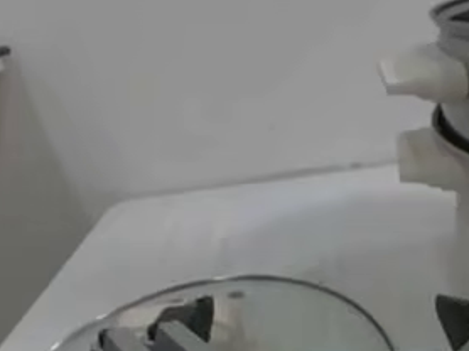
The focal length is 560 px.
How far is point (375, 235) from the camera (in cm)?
55.2
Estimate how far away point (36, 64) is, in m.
0.693
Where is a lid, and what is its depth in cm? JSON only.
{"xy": [282, 318], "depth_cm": 44.1}
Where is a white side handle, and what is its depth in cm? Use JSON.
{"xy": [424, 75], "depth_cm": 31.9}
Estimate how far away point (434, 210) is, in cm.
58.2
